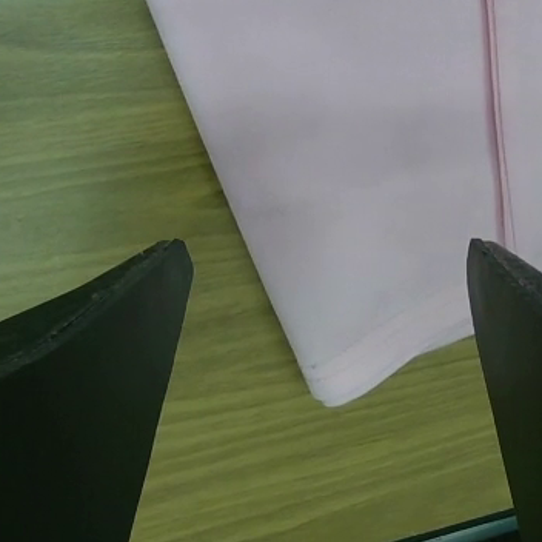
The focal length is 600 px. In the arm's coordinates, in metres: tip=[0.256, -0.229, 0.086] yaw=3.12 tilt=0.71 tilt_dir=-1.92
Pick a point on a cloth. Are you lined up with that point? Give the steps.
Cloth: pixel (441, 20)
Spot straight below the gripper: (281, 188)
Error right in the image ≈ 0.059 m
Error up in the image ≈ 0.058 m
Image right, in the arm's axes = (cos(yaw), sin(yaw)) = (cos(3.12), sin(3.12)) = (-1.000, 0.022)
Image up, in the arm's axes = (-sin(yaw), cos(yaw)) = (-0.022, -1.000)
Move = error right × image right + error up × image up = 0.059 × (-1.000, 0.022) + 0.058 × (-0.022, -1.000) = (-0.060, -0.057) m
New position = tip + move = (0.256, -0.229) + (-0.060, -0.057) = (0.196, -0.286) m
Distance to move = √((-0.060)² + (-0.057)²) = 0.083 m
Lined up (within 0.02 m)? 0.083 ≥ 0.02, so no
